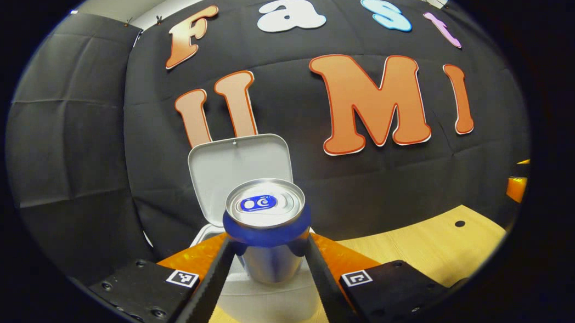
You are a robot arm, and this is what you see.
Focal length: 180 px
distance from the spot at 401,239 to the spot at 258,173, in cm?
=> 64.2
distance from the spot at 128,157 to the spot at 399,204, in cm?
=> 112.7
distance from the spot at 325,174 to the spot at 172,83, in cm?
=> 70.8
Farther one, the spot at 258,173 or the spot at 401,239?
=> spot at 401,239
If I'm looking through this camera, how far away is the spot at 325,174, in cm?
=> 52.6
